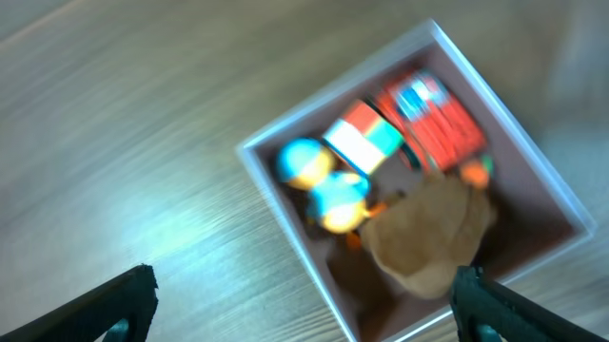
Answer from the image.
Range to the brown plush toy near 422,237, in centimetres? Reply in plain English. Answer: The brown plush toy near 422,237 lies at roughly 24.9 cm from the camera.
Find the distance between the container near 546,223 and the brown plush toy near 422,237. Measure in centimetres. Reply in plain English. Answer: The segment joining the container near 546,223 and the brown plush toy near 422,237 has a length of 11.0 cm.
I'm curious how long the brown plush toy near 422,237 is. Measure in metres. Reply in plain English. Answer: Tip to tip, the brown plush toy near 422,237 measures about 0.099 m.
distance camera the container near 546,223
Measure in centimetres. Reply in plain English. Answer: From the viewpoint of this photo, the container near 546,223 is 25.7 cm away.
